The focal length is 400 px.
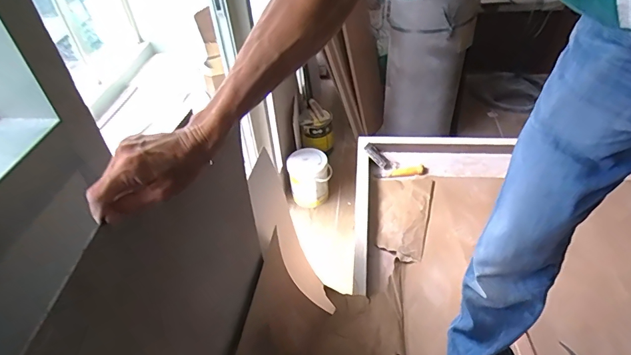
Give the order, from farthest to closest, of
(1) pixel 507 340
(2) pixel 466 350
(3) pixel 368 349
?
(3) pixel 368 349
(2) pixel 466 350
(1) pixel 507 340

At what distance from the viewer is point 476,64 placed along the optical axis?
6.797 feet

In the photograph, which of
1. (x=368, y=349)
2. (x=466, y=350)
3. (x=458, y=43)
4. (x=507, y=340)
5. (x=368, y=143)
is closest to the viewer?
(x=507, y=340)

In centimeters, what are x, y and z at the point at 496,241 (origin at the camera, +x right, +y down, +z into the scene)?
(25.7, 9.0, 57.7)

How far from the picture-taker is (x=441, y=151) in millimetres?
1449

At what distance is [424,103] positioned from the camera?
178.3 centimetres

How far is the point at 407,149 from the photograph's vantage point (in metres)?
1.468

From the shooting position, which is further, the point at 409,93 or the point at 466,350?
the point at 409,93

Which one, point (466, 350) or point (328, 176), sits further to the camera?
point (328, 176)

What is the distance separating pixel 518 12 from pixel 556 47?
39.9 centimetres

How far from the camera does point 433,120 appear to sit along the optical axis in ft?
6.341

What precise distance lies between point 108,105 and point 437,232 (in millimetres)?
2036

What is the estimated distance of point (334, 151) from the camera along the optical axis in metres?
2.026

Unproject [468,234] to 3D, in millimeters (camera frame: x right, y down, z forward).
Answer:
(467, 173, 1236)

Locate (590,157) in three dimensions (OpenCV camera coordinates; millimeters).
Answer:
(330, -25, 490)

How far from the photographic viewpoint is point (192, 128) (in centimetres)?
43.7

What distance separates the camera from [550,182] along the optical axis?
0.515 meters

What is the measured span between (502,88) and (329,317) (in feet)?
5.704

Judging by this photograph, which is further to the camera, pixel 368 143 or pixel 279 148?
pixel 279 148

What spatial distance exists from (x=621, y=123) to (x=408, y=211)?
0.843 metres

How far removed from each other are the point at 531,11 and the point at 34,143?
7.418ft

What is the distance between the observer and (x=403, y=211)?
50.07 inches

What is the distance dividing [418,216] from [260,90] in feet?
3.023
